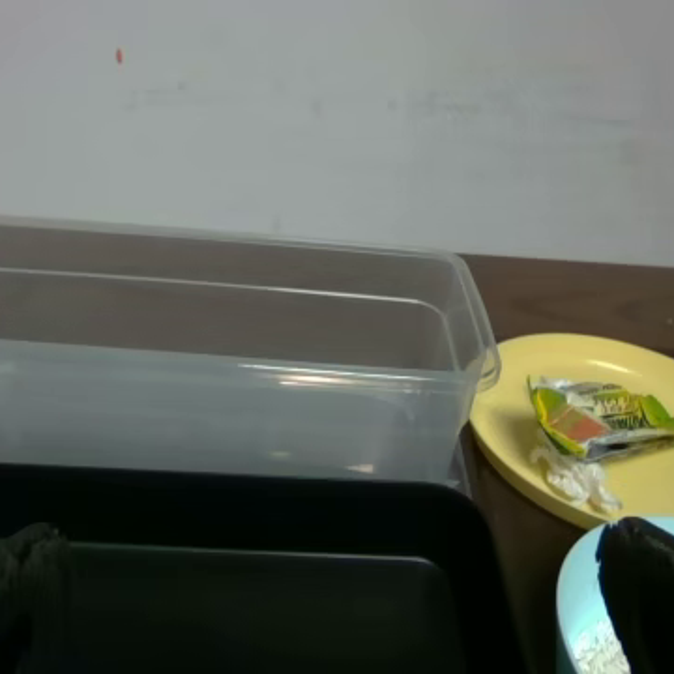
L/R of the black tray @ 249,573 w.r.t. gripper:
left
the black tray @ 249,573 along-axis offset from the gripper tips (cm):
13.0
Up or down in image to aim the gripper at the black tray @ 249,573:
down
